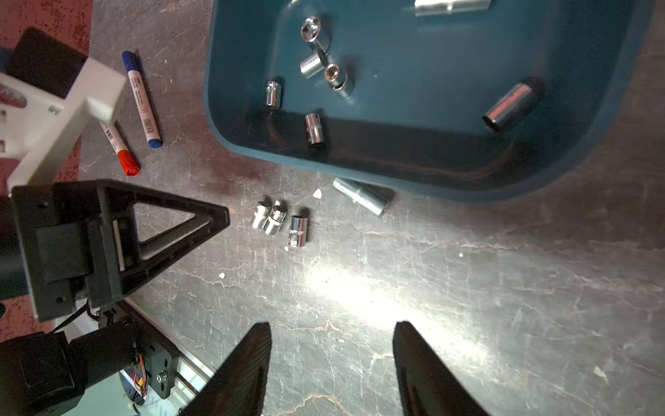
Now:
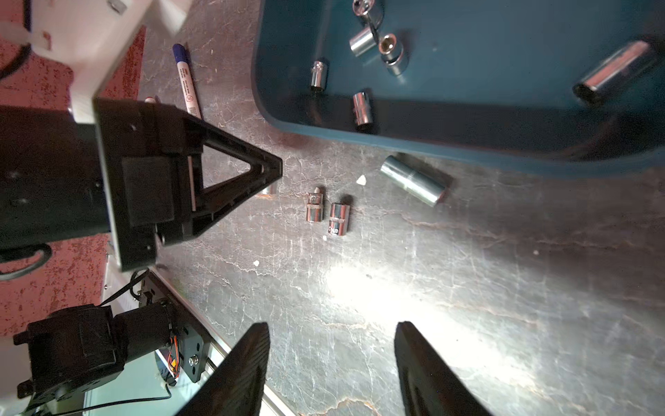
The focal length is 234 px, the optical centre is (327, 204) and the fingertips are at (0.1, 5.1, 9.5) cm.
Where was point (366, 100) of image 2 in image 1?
[318, 121]
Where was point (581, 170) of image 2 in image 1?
[488, 196]
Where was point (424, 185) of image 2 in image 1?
[370, 199]
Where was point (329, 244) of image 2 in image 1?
[291, 254]
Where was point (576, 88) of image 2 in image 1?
[483, 119]
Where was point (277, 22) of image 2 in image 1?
[228, 45]
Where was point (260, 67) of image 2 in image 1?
[212, 87]
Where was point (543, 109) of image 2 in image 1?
[462, 134]
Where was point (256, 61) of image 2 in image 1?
[208, 81]
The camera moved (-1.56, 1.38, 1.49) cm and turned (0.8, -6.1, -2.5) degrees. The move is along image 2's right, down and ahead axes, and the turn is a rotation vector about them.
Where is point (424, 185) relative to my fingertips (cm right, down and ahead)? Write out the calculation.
Same point in image 1: (370, 199)
Lens distortion: small
Without the rotation = (370, 199) rotated by (-0.8, 6.1, 2.5) degrees = (396, 205)
Disparity in x = 396 - 424 = -28 px
Pixels from centre = 396 - 327 = 69 px
Depth = (focal length * move right - pixels from centre * move ahead) / disparity = (234 * (-1.56) - 69 * 1.49) / (-28) = (-365.04 - 102.81) / (-28) = -467.85 / (-28) = 16.7 cm
Right of the camera = (x - centre x) * depth / focal length = (424 - 327) * 16.7 / 234 = 6.9 cm
Down from the camera = (y - centre y) * depth / focal length = (185 - 204) * 16.7 / 234 = -1.4 cm
Offset = (right, down, depth) - fingertips = (6.9, -1.4, 16.7) - (0.1, 5.1, 9.5) = (6.8, -6.5, 7.2) cm
Would closing now pinch that exact spot? no
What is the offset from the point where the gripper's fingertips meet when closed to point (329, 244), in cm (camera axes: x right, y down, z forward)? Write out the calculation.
Same point in image 1: (291, 254)
Lens distortion: small
Without the rotation = (291, 254) rotated by (-0.8, 6.1, 2.5) degrees = (314, 256)
Disparity in x = 314 - 329 = -15 px
Pixels from centre = 314 - 327 = -13 px
Depth = (focal length * move right - pixels from centre * move ahead) / disparity = (234 * (-1.56) - (-13) * 1.49) / (-15) = (-365.04 - (-19.37)) / (-15) = -345.67 / (-15) = 23.0 cm
Right of the camera ≈ 0.2 cm
Down from the camera ≈ 3.7 cm
Offset = (right, down, depth) - fingertips = (0.2, 3.7, 23.0) - (0.1, 5.1, 9.5) = (0.1, -1.4, 13.5) cm
Would closing now pinch that exact spot? no
